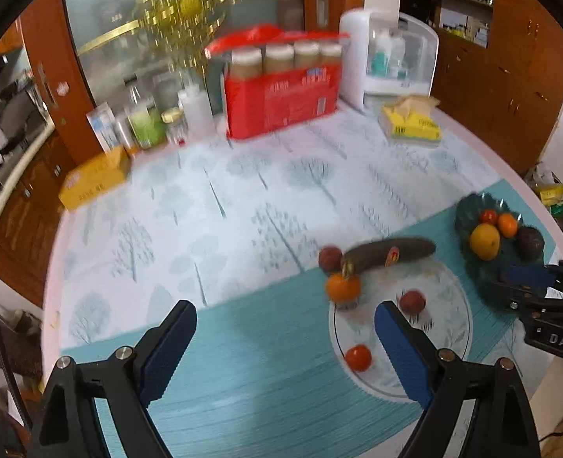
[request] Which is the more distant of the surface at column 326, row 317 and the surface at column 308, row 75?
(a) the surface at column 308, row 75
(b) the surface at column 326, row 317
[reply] (a) the surface at column 308, row 75
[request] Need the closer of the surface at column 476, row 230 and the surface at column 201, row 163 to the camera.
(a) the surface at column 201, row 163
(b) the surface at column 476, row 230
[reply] (b) the surface at column 476, row 230
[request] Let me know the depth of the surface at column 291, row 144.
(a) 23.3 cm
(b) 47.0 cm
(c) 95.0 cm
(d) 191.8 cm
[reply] (b) 47.0 cm
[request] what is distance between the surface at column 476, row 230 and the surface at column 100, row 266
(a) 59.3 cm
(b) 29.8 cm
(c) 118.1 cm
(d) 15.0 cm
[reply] (a) 59.3 cm
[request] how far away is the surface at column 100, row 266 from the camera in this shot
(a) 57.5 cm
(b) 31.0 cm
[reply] (b) 31.0 cm
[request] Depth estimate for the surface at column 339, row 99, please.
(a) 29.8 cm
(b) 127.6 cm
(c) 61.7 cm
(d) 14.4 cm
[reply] (c) 61.7 cm
